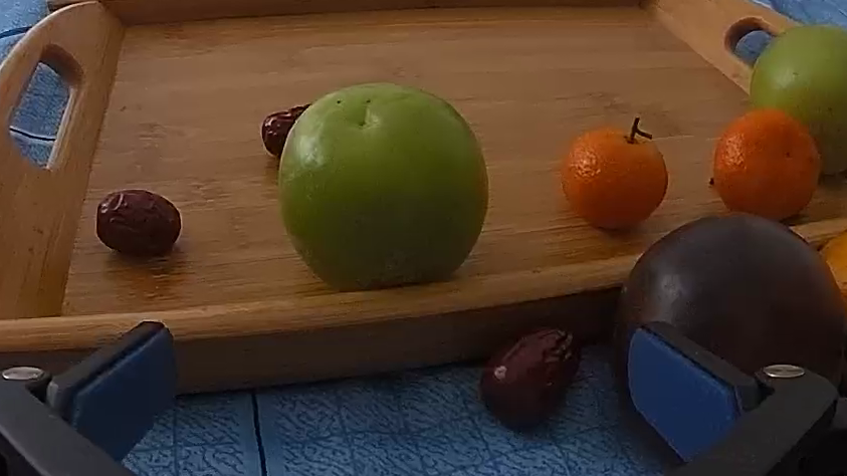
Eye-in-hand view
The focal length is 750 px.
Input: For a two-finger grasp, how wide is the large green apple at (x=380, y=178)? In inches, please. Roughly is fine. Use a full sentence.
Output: The large green apple at (x=380, y=178) is approximately 2 in in width.
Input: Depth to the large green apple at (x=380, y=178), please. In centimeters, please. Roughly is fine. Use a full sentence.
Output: The camera is separated from the large green apple at (x=380, y=178) by 19 cm.
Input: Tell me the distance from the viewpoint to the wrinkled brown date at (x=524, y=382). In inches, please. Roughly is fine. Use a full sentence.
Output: The distance from the camera to the wrinkled brown date at (x=524, y=382) is 7 in.
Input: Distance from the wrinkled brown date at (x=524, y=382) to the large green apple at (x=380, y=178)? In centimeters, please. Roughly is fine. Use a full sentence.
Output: A string stretched from the large green apple at (x=380, y=178) to the wrinkled brown date at (x=524, y=382) would measure 6 cm.
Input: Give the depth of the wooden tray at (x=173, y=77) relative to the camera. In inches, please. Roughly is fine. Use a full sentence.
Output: The range from the camera to the wooden tray at (x=173, y=77) is 13 in.
